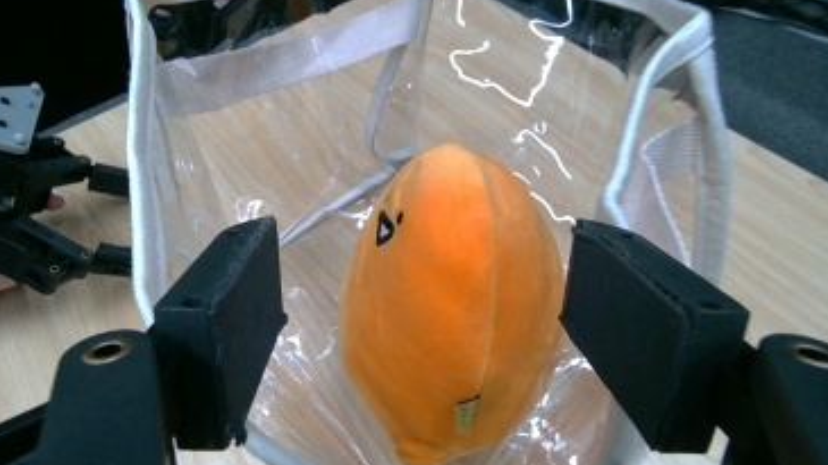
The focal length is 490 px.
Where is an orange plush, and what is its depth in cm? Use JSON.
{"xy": [452, 298], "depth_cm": 18.8}
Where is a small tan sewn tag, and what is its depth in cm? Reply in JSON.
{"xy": [466, 411], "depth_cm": 19.8}
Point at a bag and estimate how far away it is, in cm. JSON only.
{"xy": [314, 71], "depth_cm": 28.7}
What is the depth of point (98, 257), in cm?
31.6
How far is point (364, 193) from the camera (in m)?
0.375
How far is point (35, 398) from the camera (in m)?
0.305
